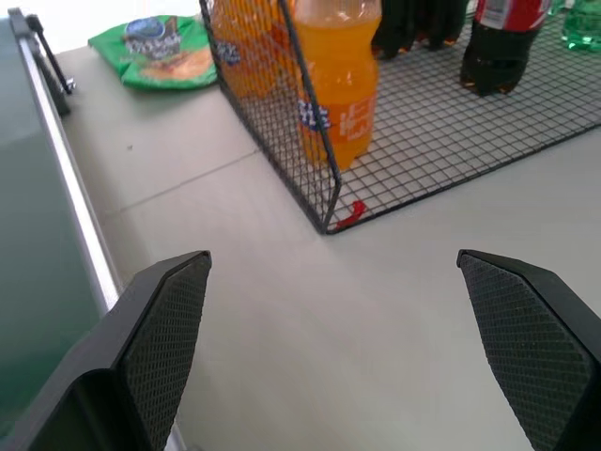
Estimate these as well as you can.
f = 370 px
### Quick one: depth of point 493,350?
Approx. 3.4 inches

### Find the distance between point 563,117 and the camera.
Approx. 13.3 inches

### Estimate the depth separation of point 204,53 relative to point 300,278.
Approx. 8.6 inches

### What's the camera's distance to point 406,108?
Approx. 14.4 inches

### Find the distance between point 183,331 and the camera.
Approx. 3.3 inches

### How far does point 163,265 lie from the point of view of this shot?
Approx. 3.4 inches

